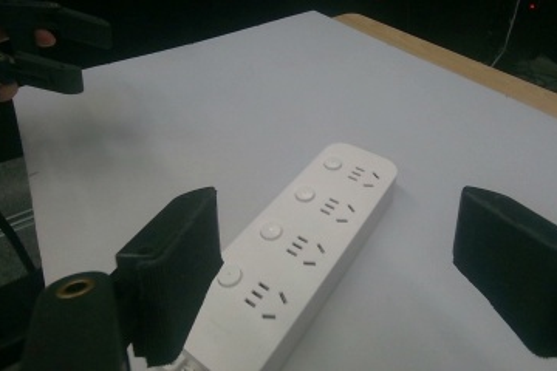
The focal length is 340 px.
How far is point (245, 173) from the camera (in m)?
0.33
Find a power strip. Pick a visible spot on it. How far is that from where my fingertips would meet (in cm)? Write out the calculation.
Where the fingertips would meet: at (326, 204), depth: about 11.2 cm
Power strip: at (290, 255), depth: about 22.1 cm
Forward = object depth - fingertip depth = 22.1 - 11.2 = 10.9 cm
Right of the fingertips: about -1.5 cm
Down from the fingertips: about 4.0 cm
Straight-line distance = sqrt(forward^2 + right^2 + down^2) = sqrt(10.9^2 + (-1.5)^2 + 4.0^2) = 11.7 cm
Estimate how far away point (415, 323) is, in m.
0.22
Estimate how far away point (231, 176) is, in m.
0.32
